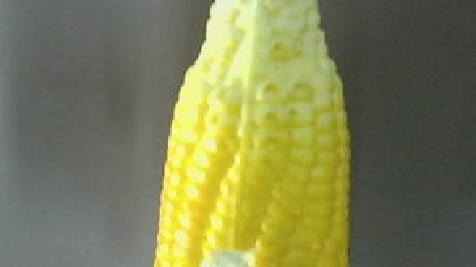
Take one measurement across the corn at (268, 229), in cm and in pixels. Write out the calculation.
Physical size ≈ 4.4 cm
Opposite edges: (159, 223), (346, 234)
Size in pixels = √((346 - 159)² + (234 - 223)²) = 187 px
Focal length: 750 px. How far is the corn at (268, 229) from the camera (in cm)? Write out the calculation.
Depth = focal length · physical size / size in pixels = 750 · 4.4 / 187 = 17.6 cm
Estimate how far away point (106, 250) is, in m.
0.214
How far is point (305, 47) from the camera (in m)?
0.164
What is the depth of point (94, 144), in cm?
20.5
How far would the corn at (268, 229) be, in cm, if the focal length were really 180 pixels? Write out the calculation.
Depth = focal length · physical size / size in pixels = 180 · 4.4 / 187 = 4.2 cm
